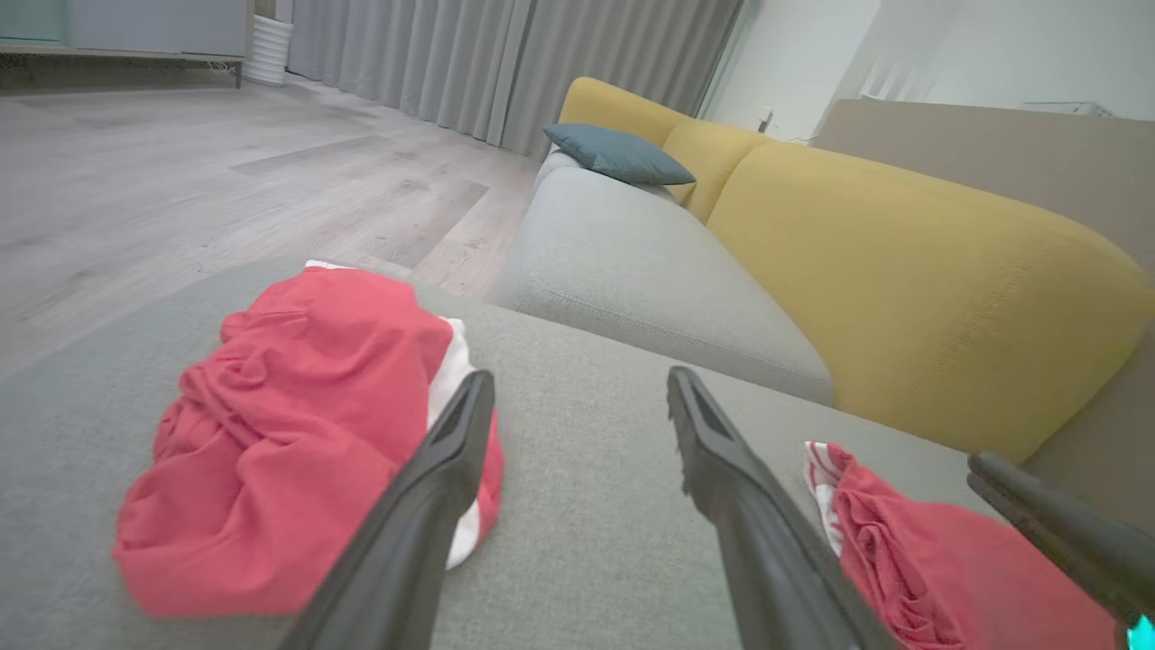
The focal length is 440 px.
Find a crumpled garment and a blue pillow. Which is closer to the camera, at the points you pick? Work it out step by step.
Crumpled garment: at (298, 424), depth: about 18.2 cm
Blue pillow: at (618, 153), depth: about 161.8 cm
Compare the depths: 18.2 < 161.8
Closer to the camera: crumpled garment
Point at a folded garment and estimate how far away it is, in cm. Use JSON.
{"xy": [911, 552], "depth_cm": 24.8}
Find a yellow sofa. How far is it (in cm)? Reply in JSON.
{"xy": [902, 272], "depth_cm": 70.3}
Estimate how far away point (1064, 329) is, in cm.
56.6
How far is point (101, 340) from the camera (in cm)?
25.7
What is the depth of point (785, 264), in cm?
103.3
